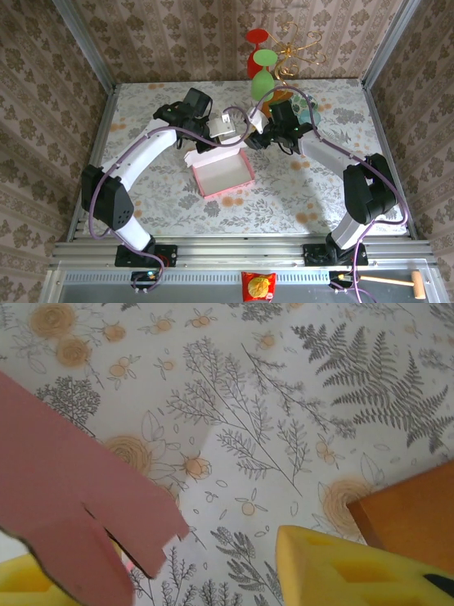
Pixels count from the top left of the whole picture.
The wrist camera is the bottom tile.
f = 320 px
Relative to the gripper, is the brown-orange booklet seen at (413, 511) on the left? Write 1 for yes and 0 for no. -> 0
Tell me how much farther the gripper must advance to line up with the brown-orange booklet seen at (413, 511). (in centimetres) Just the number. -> 10.0
